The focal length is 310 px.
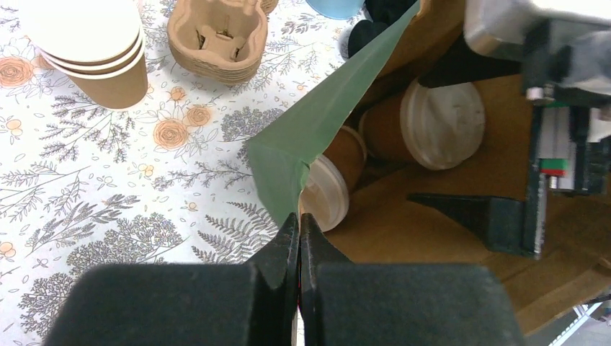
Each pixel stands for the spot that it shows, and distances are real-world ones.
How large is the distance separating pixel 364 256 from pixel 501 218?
133mm

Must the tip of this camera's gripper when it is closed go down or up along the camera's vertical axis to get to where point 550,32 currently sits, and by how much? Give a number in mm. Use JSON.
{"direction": "up", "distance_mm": 53}

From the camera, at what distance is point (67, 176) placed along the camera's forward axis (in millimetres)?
332

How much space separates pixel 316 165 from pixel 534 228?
165 millimetres

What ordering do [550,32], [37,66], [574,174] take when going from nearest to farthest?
[550,32] < [574,174] < [37,66]

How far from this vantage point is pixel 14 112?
33.6 centimetres

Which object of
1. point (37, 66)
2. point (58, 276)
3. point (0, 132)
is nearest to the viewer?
point (58, 276)

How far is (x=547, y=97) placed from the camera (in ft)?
0.27

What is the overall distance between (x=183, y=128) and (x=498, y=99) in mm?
344

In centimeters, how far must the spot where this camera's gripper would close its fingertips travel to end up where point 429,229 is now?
12.2

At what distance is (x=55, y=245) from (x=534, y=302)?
401mm

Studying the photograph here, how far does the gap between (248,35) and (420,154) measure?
26.6 centimetres

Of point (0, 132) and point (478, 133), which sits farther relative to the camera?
point (0, 132)

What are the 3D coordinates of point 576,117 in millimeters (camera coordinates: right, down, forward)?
(98, -22, 111)

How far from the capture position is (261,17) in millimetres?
371

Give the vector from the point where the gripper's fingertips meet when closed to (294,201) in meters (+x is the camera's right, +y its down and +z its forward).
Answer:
(-0.003, -0.008, -0.012)

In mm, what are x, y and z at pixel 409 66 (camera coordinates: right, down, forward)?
(86, -93, 260)

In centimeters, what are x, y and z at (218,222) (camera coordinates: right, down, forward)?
(-10.3, 5.4, 36.2)

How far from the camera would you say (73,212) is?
324 millimetres

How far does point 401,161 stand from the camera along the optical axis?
0.32m

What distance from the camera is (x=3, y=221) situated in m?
0.30

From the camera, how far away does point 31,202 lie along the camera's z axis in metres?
0.32

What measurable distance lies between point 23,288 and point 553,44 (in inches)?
16.64

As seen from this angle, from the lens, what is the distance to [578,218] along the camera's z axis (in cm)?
15.3

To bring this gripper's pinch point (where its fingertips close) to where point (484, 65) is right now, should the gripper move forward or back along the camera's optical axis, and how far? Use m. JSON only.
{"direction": "forward", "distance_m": 0.046}

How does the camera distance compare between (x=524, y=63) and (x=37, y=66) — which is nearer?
(x=524, y=63)

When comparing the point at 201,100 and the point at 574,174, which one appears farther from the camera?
the point at 201,100
